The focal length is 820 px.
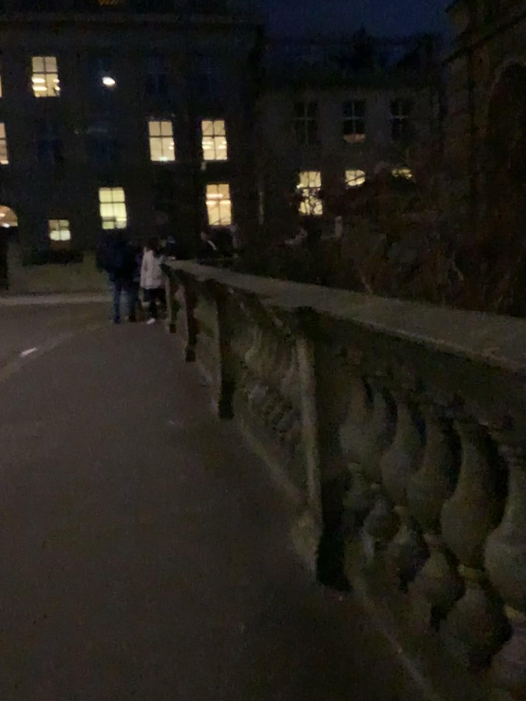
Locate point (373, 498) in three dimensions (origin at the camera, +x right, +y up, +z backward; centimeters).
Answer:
(38, -51, -283)

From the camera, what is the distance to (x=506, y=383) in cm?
168

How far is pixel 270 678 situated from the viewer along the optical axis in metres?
2.39

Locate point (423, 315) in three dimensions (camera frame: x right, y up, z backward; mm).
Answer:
(404, 90, -2063)

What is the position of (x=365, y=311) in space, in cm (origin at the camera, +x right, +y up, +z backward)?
(30, 11, -235)

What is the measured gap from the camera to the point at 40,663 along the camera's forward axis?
103 inches

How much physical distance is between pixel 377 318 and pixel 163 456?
3020 mm

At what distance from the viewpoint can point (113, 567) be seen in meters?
3.34

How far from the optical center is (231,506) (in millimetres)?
4000

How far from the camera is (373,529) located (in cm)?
282

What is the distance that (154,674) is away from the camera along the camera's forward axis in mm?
2473

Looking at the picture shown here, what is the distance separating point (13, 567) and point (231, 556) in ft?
3.01

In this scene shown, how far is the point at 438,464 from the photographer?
7.58 ft

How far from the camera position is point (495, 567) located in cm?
194
